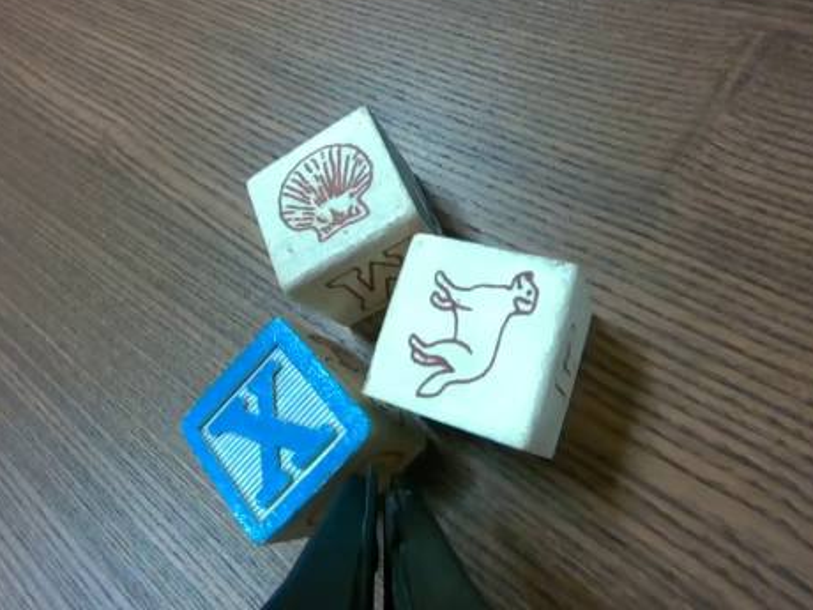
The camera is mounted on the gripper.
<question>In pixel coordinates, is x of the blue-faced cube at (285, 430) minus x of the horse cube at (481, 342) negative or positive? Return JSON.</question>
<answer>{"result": "negative"}</answer>
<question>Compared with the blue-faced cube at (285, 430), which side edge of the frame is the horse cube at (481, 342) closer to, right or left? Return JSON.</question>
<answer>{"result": "right"}</answer>
